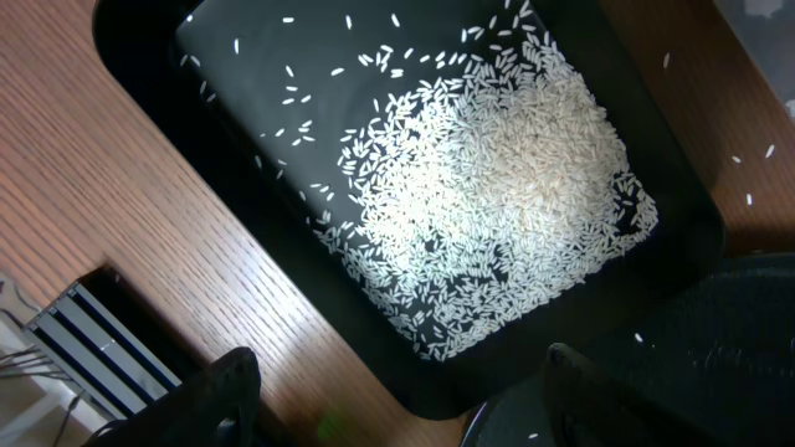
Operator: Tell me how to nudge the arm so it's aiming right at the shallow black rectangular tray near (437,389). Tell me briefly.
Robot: 2.4 centimeters right and 12.7 centimeters down, then it's aligned.
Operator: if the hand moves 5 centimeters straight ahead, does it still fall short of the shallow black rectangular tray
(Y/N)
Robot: Y.
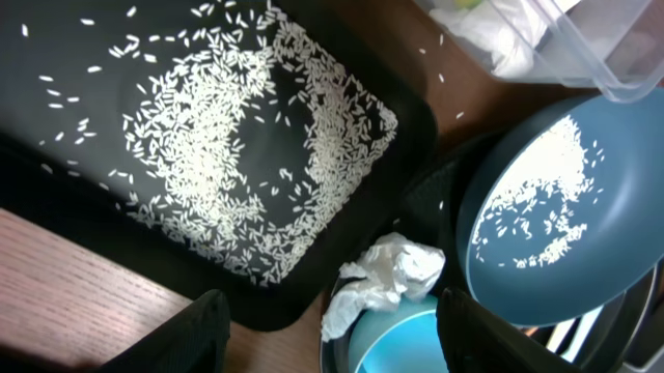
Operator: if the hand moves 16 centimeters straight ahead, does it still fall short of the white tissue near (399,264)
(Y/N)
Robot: N.
